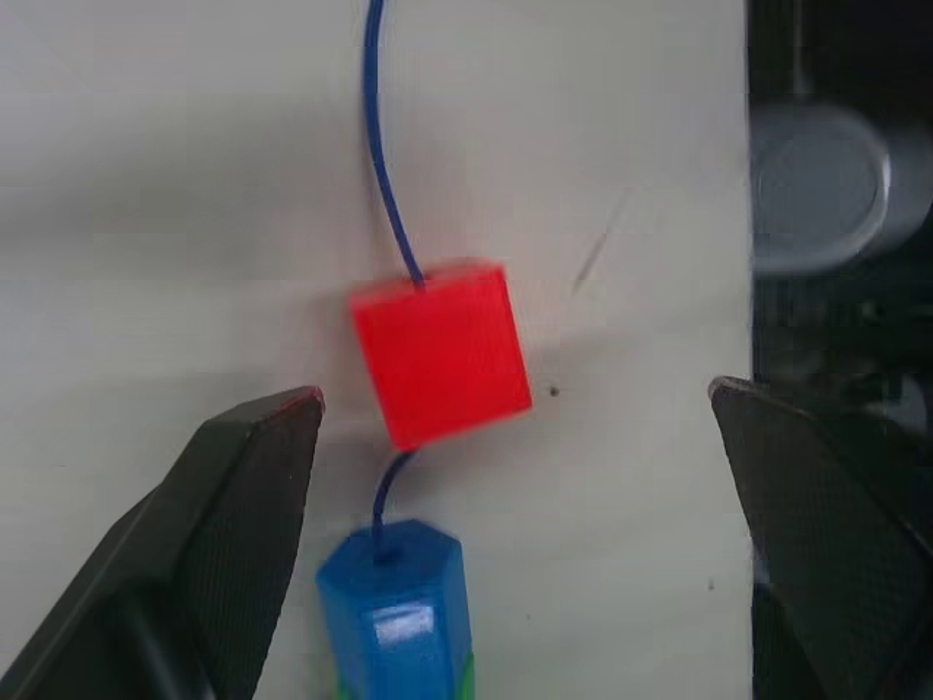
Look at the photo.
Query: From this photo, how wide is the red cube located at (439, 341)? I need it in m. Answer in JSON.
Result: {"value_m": 0.03}
